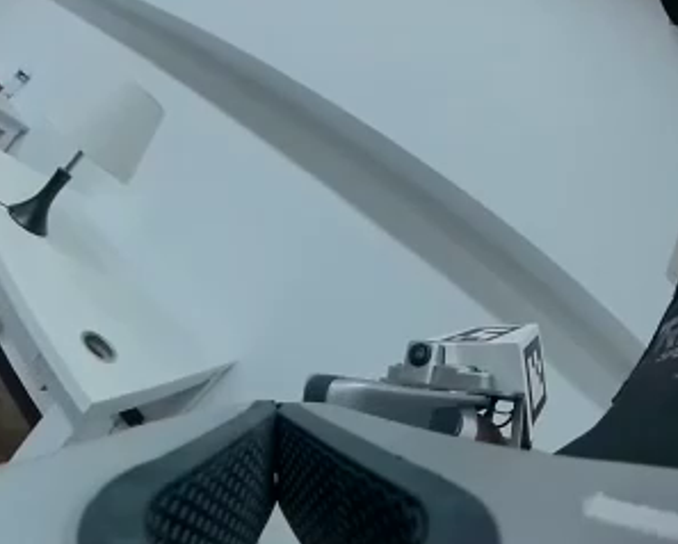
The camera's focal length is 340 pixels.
Query: From where the camera is, is the lamp at pixel (110, 136) the more distant one compared to the spot at (318, 21)? Format: JSON
Result: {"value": false}
Query: Between the lamp at pixel (110, 136) and the spot at (348, 3), what's the distance? Measure in m. Format: JSON
Result: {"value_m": 0.892}
Query: Give me the range from the camera to the spot at (571, 410). Measure in m. Format: JSON
Result: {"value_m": 0.896}
Query: Give me the depth of the spot at (170, 206). Measure in m. Format: JSON
Result: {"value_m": 0.999}
